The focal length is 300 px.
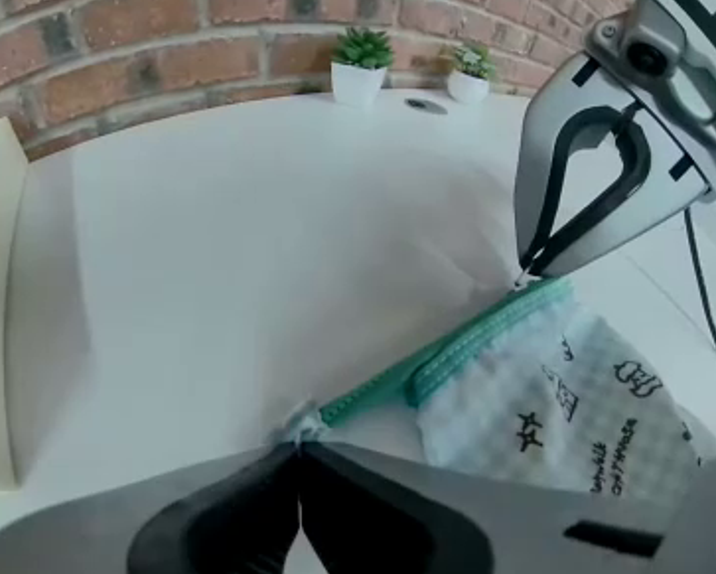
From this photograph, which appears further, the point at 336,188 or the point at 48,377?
the point at 336,188

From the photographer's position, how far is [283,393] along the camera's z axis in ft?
0.39

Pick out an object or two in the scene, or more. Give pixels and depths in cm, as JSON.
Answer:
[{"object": "teal zip", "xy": [450, 363], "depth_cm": 13.6}]

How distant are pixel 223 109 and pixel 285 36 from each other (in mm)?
109

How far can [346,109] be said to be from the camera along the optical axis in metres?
0.32

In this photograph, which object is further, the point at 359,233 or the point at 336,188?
the point at 336,188

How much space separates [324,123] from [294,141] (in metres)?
0.05

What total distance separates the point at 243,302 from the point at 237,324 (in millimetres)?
13

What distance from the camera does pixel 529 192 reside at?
151 mm

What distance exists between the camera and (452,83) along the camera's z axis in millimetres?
412

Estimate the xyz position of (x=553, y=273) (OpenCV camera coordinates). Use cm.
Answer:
(10.7, -0.8, 15.6)

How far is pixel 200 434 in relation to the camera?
99 millimetres

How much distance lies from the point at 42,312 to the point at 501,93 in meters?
0.77

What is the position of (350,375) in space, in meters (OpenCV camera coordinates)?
(-0.003, 0.039, 0.130)

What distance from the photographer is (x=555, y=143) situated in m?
0.14

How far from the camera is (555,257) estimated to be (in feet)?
0.50

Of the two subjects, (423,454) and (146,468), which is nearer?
(146,468)

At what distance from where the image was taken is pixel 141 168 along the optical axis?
0.20 m
